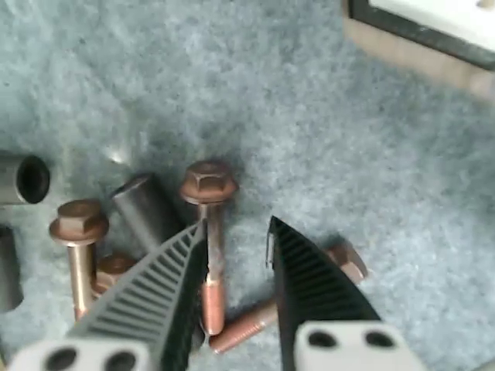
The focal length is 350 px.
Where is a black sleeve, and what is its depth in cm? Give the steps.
Location: (145, 209)
Opposite edges: (128, 224), (167, 197)
Span in the image = √((167 - 128)² + (224 - 197)²) = 47 px
Actual span ≈ 1.7 cm
Distance = focal length × actual span / span in the image = 350 × 1.7 / 47 = 12.7 cm
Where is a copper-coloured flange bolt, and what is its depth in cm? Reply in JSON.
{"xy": [209, 186], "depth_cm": 11.7}
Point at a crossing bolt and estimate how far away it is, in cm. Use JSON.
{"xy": [251, 323], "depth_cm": 14.4}
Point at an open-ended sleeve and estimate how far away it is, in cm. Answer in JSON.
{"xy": [23, 180], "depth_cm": 12.3}
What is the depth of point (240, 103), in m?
0.118
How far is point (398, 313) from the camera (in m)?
0.139
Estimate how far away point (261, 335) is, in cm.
15.1
